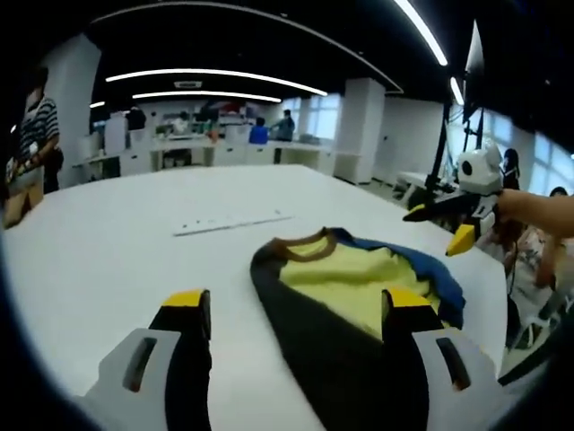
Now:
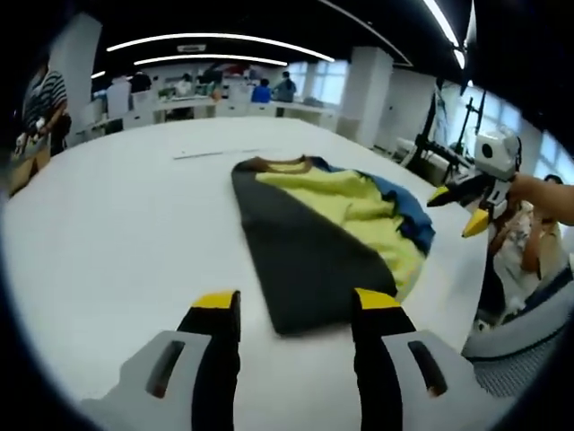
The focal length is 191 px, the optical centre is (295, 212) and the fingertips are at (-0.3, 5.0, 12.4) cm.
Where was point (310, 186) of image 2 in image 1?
[341, 278]
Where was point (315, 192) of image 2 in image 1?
[345, 284]
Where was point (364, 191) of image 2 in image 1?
[397, 272]
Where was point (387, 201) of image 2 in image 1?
[421, 282]
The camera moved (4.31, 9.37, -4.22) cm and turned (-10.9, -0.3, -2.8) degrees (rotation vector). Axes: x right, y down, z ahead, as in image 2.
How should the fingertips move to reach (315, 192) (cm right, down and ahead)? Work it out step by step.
In image 1: (345, 284)
Lens distortion: too large to triangulate
Depth by eye ≈ 32.8 cm
Right of the camera = (x - centre x) * depth / focal length = (315 - 295) * 32.8 / 191 = 3.4 cm
Down from the camera = (y - centre y) * depth / focal length = (192 - 212) * 32.8 / 191 = -3.4 cm
From the fingertips = (right, down, depth) - fingertips = (3.4, -3.4, 32.8) - (-0.3, 5.0, 12.4) = (3.7, -8.4, 20.4) cm
If I closed now, would that point be between the fingertips? no
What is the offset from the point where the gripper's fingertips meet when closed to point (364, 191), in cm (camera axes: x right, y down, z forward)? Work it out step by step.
In image 1: (397, 272)
Lens distortion: too large to triangulate
Depth by eye ≈ 33.4 cm
Right of the camera ≈ 12.8 cm
Down from the camera ≈ -3.7 cm
From the fingertips = (right, down, depth) - fingertips = (12.8, -3.7, 33.4) - (-0.3, 5.0, 12.4) = (13.1, -8.7, 21.0) cm
If I closed now, would that point be between the fingertips? no
